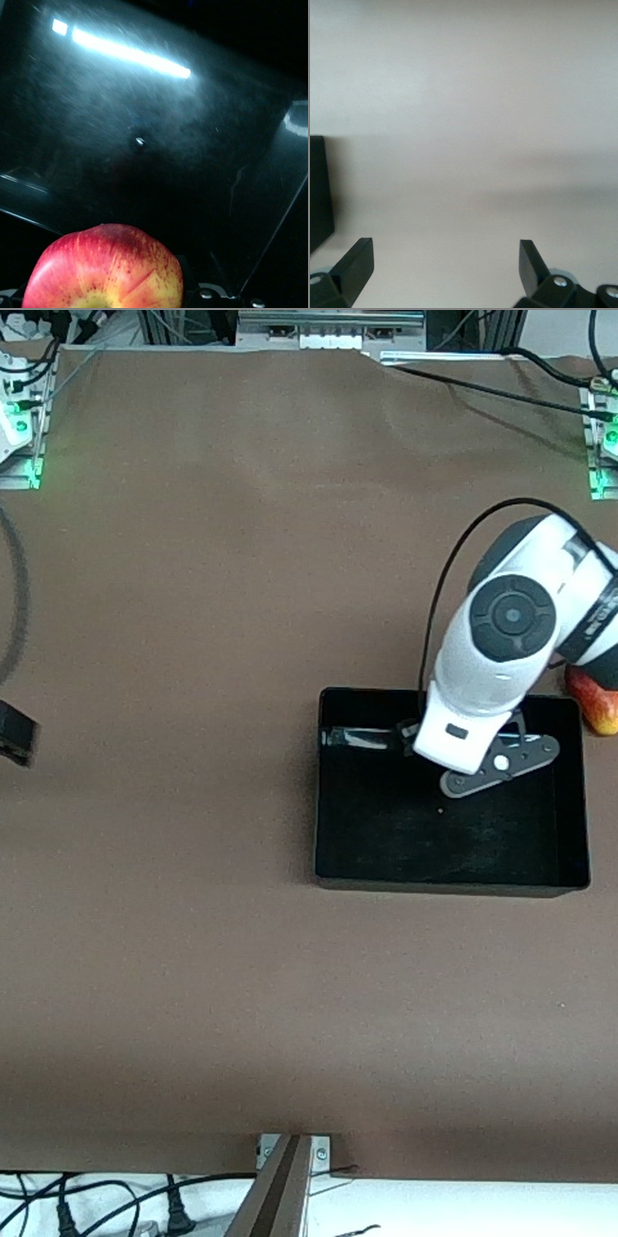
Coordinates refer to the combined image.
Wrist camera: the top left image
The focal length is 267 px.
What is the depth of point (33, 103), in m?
0.23
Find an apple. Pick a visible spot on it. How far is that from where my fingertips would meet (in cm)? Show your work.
Where the fingertips would meet: at (117, 268), depth ≈ 16.4 cm
Apple: at (102, 278), depth ≈ 10.7 cm
Ahead = object depth − fingertip depth = 10.7 − 16.4 = -5.7 cm
Right of the fingertips ≈ -0.2 cm
Down from the fingertips ≈ -1.8 cm
Straight-line distance = √(ahead² + right² + down²) = √((-5.7)² + (-0.2)² + (-1.8)²) = 6.0 cm
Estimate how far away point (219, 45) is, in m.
0.21
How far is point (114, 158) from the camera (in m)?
0.24
